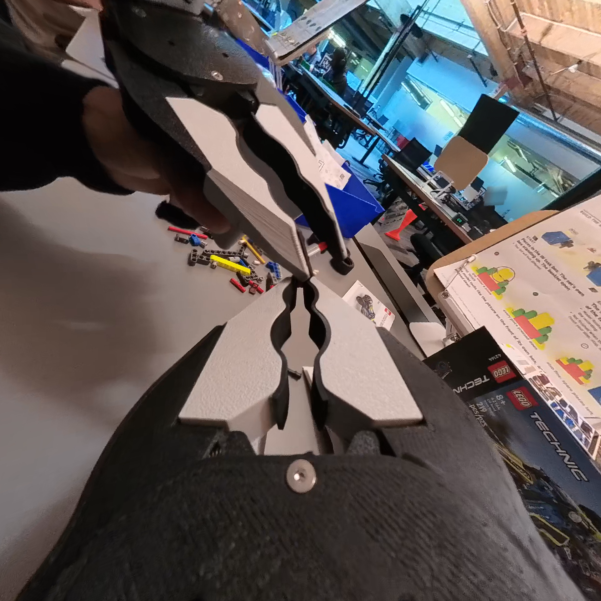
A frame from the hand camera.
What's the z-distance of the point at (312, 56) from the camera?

3684 millimetres

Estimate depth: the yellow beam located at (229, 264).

329 millimetres

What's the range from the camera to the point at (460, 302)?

412 millimetres

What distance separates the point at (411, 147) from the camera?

3997 millimetres

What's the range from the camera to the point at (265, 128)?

138 millimetres

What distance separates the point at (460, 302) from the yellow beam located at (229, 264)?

368 millimetres

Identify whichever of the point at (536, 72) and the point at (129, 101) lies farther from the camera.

the point at (536, 72)

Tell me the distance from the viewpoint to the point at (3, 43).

145 millimetres

